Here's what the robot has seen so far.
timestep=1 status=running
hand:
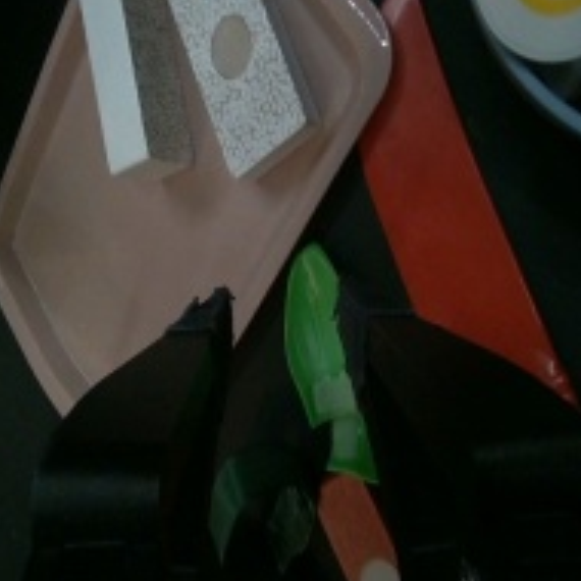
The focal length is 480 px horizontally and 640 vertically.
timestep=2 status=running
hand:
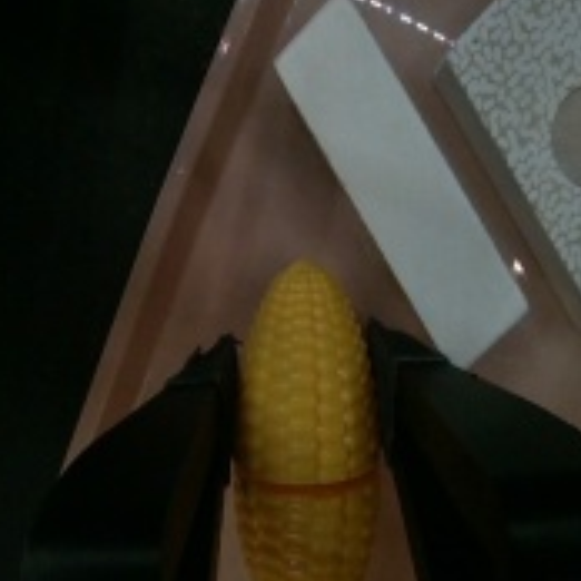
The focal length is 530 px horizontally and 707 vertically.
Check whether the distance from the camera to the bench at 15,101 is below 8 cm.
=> no
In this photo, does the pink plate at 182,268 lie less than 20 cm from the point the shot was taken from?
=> yes
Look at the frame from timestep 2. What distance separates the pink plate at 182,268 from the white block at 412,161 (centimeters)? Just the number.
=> 8
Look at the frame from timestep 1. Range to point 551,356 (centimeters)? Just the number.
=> 18
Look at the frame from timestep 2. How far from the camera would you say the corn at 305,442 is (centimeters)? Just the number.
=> 12
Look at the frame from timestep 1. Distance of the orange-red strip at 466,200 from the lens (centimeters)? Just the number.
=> 19
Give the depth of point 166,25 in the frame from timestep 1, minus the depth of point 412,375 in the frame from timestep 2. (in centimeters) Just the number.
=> 11
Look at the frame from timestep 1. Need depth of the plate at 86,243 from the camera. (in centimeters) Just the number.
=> 26
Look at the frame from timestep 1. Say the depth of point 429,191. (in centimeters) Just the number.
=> 19
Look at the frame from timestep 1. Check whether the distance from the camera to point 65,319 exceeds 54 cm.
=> no
